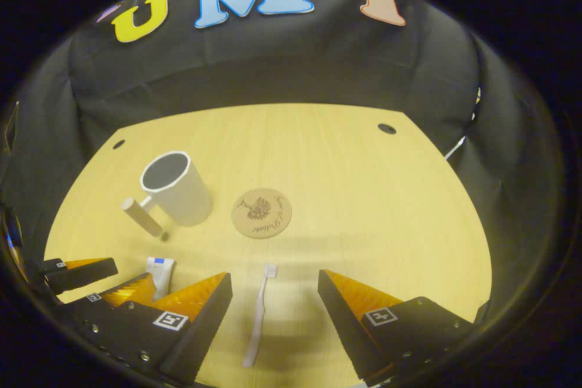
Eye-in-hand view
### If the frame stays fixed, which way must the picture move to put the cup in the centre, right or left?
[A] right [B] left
A

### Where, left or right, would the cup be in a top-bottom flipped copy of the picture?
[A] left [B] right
A

